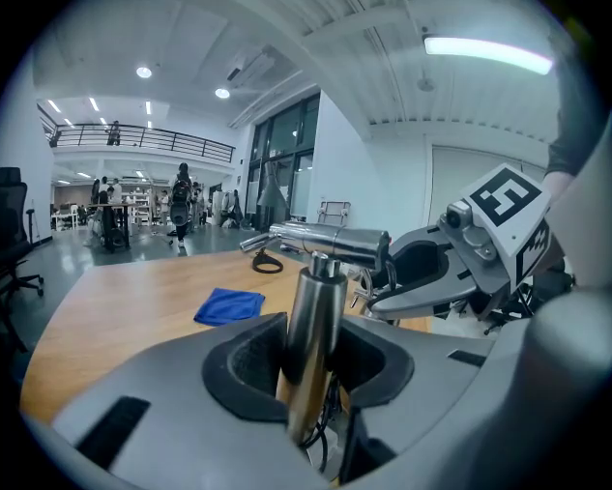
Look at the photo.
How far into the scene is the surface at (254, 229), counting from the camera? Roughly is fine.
about 4.9 meters

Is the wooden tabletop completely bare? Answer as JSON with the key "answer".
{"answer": "no"}

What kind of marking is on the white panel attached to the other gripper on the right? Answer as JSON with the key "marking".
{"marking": "black and white square fiducial marker"}

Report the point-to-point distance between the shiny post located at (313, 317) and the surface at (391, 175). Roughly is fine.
about 2.9 meters

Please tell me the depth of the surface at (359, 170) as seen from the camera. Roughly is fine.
about 2.5 meters

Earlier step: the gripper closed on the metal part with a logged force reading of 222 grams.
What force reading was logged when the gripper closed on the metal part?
The logged force reading was 222 grams.

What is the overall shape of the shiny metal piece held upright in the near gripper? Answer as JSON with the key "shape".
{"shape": "cylinder"}

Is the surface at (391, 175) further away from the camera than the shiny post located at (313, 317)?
yes

